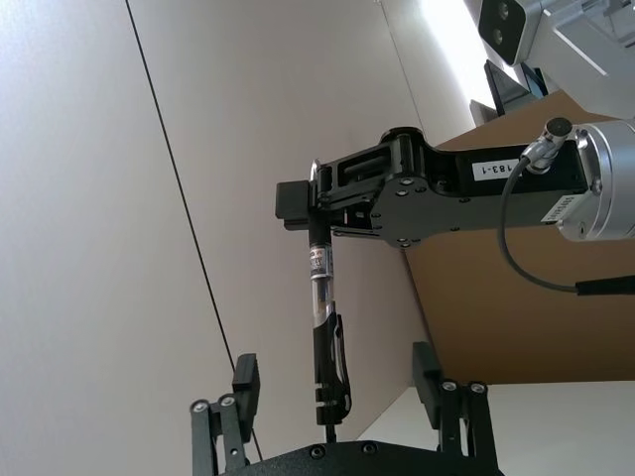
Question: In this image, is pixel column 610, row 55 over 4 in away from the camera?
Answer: yes

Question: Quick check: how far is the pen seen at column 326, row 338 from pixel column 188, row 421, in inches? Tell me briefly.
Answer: Somewhere around 16.1 in.

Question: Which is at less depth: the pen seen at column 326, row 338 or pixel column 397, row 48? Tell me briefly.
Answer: The pen seen at column 326, row 338 is closer.

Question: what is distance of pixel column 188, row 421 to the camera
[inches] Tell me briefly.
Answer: Roughly 20.0 in.

